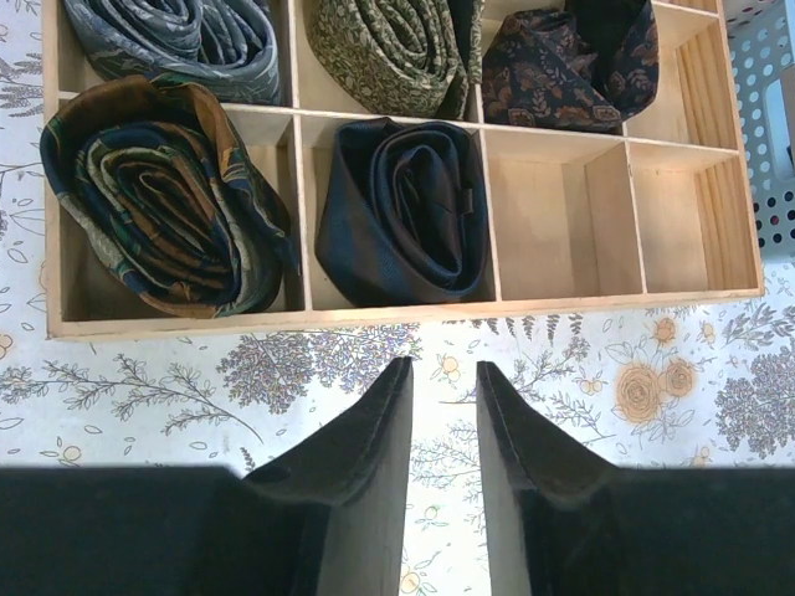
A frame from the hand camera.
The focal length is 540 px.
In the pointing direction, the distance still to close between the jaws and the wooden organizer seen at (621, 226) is one hundred ninety-nine millimetres.
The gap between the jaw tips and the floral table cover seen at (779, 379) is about four hundred twenty-one millimetres.
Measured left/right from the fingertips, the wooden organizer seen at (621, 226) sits one hundred eighteen millimetres right.
